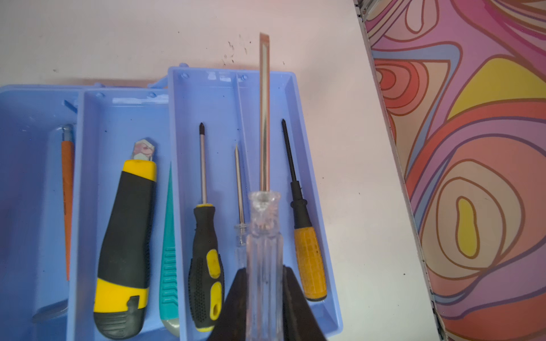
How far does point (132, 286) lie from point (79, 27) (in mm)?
368

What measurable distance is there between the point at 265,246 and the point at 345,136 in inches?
12.95

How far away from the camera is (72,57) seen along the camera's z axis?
0.280 metres

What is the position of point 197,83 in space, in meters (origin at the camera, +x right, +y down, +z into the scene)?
(-0.065, -0.081, 0.190)

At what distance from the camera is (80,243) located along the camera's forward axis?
157 mm

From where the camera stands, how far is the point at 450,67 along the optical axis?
0.333 meters

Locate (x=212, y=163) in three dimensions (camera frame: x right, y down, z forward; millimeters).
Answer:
(-47, -6, 181)

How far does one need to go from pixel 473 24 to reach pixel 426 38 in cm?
7.4

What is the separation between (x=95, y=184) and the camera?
18.2 centimetres

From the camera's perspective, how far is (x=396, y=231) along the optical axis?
0.340m

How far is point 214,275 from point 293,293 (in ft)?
0.292

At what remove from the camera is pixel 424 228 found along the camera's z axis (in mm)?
392

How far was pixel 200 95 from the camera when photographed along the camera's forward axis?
0.193 m

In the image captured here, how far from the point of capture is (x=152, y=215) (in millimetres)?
183

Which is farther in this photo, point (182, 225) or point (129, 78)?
point (129, 78)

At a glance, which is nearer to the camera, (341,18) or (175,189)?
(175,189)

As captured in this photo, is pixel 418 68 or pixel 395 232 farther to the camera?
pixel 418 68
